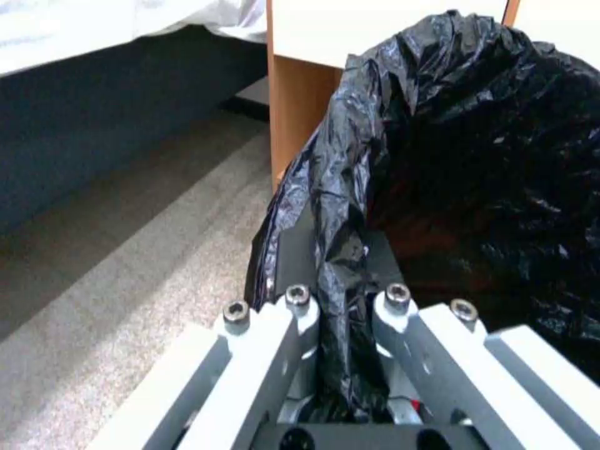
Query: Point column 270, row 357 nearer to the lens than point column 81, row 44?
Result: yes
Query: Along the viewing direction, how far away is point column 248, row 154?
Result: 93.4 centimetres
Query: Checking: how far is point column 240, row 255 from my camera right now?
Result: 65.1 centimetres
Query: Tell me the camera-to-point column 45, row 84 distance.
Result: 37.6 centimetres
